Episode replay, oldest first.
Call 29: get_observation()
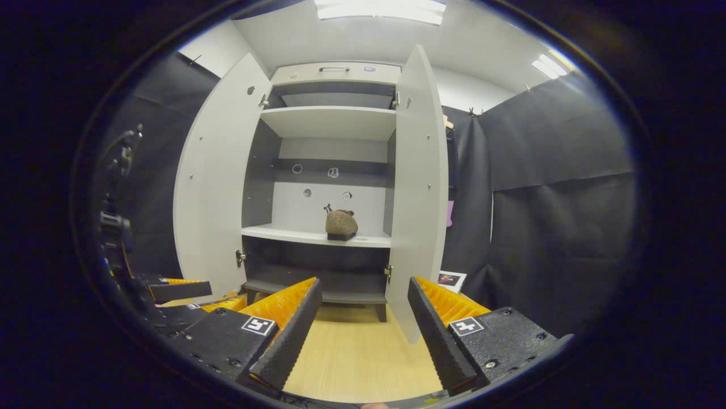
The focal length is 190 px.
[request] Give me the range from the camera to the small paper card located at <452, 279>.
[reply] I'd say 27.0 inches.
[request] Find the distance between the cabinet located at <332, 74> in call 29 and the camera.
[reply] 19.7 inches or so.
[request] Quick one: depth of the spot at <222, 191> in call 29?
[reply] Around 14.7 inches.
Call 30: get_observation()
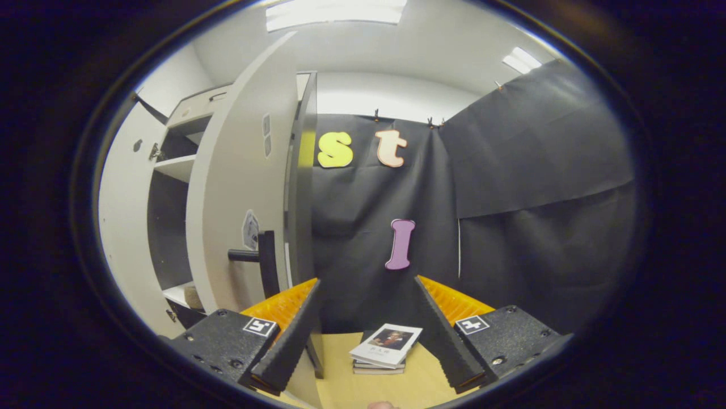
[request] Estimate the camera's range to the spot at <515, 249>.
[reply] Looks like 23.1 inches.
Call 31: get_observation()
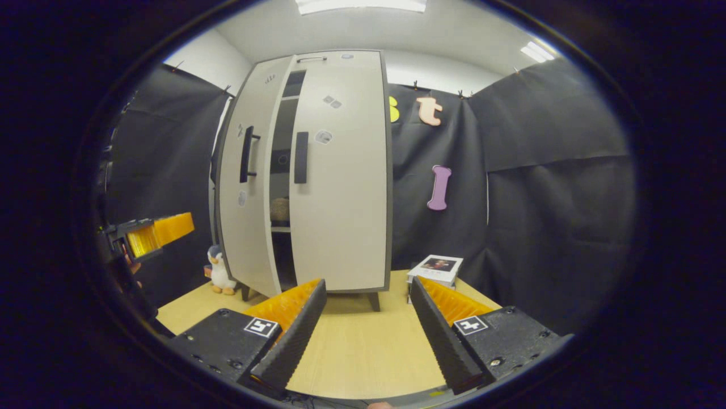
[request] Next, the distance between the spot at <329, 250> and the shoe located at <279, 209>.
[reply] approx 7.3 inches
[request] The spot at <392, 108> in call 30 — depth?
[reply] Roughly 45.7 inches.
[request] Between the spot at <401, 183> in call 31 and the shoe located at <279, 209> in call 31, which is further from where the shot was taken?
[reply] I think the spot at <401, 183> in call 31.
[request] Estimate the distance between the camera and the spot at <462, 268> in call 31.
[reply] Depth: 42.9 inches.
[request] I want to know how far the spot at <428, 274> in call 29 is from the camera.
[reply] About 10.0 inches.
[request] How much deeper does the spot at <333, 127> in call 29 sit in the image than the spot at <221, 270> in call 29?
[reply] by 12.2 inches
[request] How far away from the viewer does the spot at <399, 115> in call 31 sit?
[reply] Maybe 42.6 inches.
